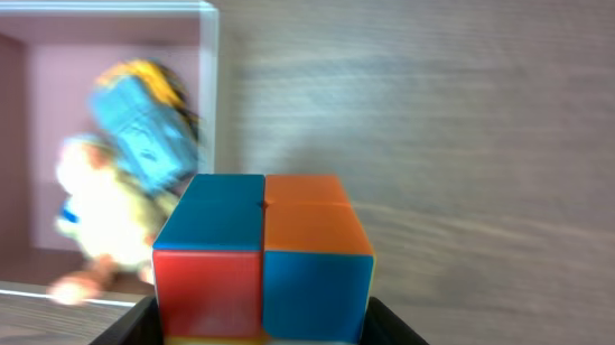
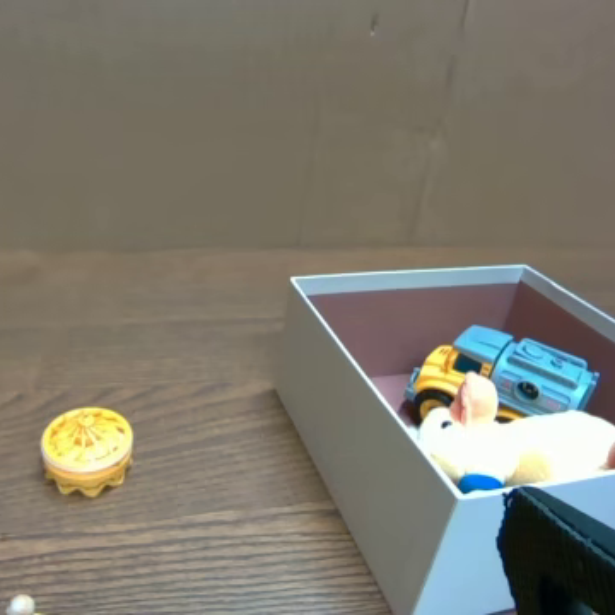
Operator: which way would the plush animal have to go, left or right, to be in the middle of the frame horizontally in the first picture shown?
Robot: Right
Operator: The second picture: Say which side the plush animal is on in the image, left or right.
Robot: Right
